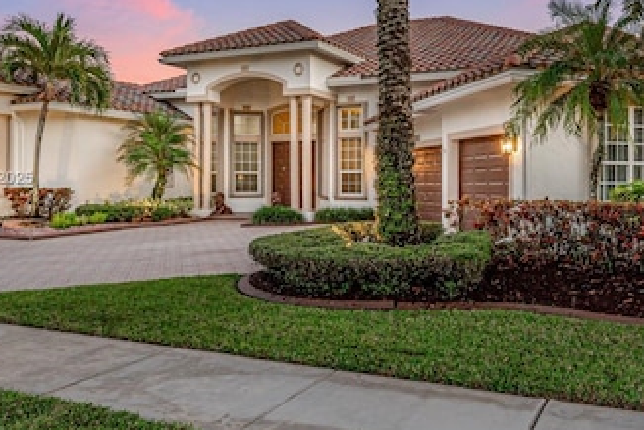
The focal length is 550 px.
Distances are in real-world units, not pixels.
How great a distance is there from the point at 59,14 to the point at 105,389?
16.1 m

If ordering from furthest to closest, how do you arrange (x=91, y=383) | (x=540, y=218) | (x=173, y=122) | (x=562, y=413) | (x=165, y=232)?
(x=173, y=122) → (x=165, y=232) → (x=540, y=218) → (x=91, y=383) → (x=562, y=413)

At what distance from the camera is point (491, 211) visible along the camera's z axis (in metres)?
8.29

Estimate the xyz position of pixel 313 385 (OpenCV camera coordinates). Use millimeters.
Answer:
(-33, 1342, 4524)

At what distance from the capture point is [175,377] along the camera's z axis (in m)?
4.87

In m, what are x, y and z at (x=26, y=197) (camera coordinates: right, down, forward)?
(-9.61, -0.68, 20.17)

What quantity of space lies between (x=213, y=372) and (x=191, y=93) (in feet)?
53.9

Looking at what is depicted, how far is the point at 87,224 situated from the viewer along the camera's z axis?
58.7 feet

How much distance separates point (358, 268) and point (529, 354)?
2.60 m

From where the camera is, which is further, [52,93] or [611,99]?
[52,93]

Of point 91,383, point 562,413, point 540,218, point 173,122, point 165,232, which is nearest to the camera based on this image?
point 562,413

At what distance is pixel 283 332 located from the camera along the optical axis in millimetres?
5888

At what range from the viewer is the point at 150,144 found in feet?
65.1

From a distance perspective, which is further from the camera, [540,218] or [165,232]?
[165,232]

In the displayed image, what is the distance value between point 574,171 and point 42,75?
1576cm

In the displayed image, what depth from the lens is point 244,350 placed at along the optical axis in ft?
17.8

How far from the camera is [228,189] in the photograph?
848 inches

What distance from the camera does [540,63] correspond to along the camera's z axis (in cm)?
923

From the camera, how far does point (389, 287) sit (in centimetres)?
690

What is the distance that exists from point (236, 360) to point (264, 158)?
54.7 feet

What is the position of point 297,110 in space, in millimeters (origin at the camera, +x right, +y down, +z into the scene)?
(-697, -3456, 18205)

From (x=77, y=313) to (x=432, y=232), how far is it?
4.99 metres

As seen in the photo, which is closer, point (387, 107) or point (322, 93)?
point (387, 107)
